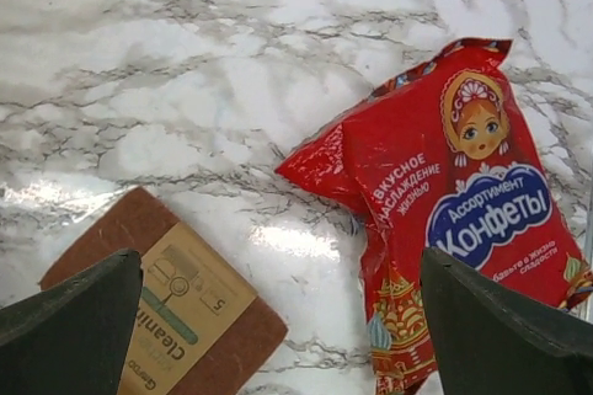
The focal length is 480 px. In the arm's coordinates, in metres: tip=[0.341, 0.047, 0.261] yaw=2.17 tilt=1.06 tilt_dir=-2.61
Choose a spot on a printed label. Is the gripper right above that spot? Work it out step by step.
Printed label: at (474, 220)
Where the gripper would land: (252, 275)
Offset right in the picture ~ 0.163 m
Offset up in the picture ~ 0.039 m
Picture right, in the arm's axes = (cos(yaw), sin(yaw)) = (cos(2.17), sin(2.17)) = (-0.564, 0.826)
Picture up, in the arm's axes = (-sin(yaw), cos(yaw)) = (-0.826, -0.564)
Move = offset right * picture right + offset up * picture up = 0.163 * (-0.564, 0.826) + 0.039 * (-0.826, -0.564) = (-0.124, 0.113) m
Target = tip + move = (0.341, 0.047) + (-0.124, 0.113) = (0.217, 0.160) m
Length of the move = sqrt((-0.124)**2 + 0.113**2) = 0.168 m
Lined up (within 0.02 m)? 0.168 >= 0.02, so no
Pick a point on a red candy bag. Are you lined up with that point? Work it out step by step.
Red candy bag: at (436, 161)
Where the gripper would land: (252, 275)
Offset right in the picture ~ 0.129 m
Offset up in the picture ~ 0.079 m
Picture right, in the arm's axes = (cos(yaw), sin(yaw)) = (cos(2.17), sin(2.17)) = (-0.564, 0.826)
Picture up, in the arm's axes = (-sin(yaw), cos(yaw)) = (-0.826, -0.564)
Move = offset right * picture right + offset up * picture up = 0.129 * (-0.564, 0.826) + 0.079 * (-0.826, -0.564) = (-0.138, 0.062) m
Target = tip + move = (0.341, 0.047) + (-0.138, 0.062) = (0.203, 0.109) m
Length of the move = sqrt((-0.138)**2 + 0.062**2) = 0.151 m
Lined up (within 0.02 m)? 0.151 >= 0.02, so no
